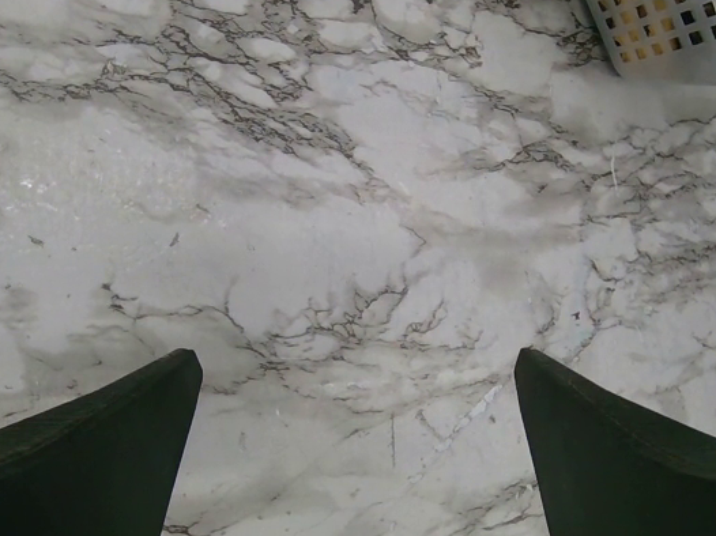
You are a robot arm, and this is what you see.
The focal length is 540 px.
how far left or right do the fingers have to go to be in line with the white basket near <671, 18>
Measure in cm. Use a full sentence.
The side offset from the fingertips to the white basket near <671, 18> works out to 14.7 centimetres right.

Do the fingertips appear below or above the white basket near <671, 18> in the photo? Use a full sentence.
In the photo, the fingertips are below the white basket near <671, 18>.

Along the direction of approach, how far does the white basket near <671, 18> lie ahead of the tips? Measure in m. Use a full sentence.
To be level with the white basket near <671, 18>, the gripper must still advance 0.184 metres.

